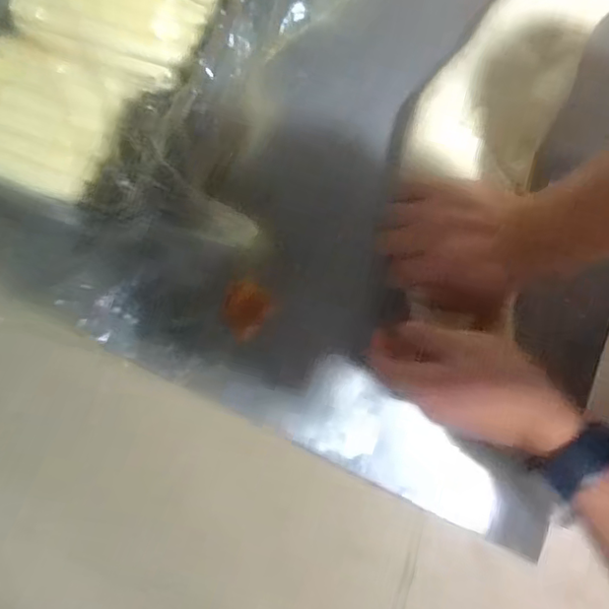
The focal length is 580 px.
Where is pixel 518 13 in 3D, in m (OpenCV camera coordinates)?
(0.206, -0.278, 0.490)

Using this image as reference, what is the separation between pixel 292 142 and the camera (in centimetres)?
58.1

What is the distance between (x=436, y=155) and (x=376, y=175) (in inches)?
3.90

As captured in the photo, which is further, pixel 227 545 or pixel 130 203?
pixel 227 545

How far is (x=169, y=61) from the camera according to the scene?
1.664ft

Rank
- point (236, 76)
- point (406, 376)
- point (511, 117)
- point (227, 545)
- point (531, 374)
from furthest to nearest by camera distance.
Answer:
point (227, 545), point (236, 76), point (511, 117), point (406, 376), point (531, 374)

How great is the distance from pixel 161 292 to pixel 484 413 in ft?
1.033

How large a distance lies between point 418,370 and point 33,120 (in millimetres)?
408

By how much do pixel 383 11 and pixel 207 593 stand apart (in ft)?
3.802

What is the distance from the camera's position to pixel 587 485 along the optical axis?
1.184ft

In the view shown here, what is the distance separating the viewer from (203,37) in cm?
51.5

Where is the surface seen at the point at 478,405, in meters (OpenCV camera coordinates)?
(0.121, 0.065, 0.405)

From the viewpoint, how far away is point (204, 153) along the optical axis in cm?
51.2

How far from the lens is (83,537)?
4.324ft

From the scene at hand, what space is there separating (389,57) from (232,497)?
1.071m

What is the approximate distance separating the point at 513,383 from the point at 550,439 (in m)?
0.040

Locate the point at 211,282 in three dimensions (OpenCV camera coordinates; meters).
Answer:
(-0.085, -0.027, 0.566)

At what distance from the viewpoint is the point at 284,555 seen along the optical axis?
53.02 inches

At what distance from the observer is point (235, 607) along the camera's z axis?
1301 millimetres

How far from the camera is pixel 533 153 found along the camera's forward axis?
1.651 ft

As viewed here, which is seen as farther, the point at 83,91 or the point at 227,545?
the point at 227,545

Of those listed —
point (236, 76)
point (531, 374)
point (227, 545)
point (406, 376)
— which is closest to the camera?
point (531, 374)
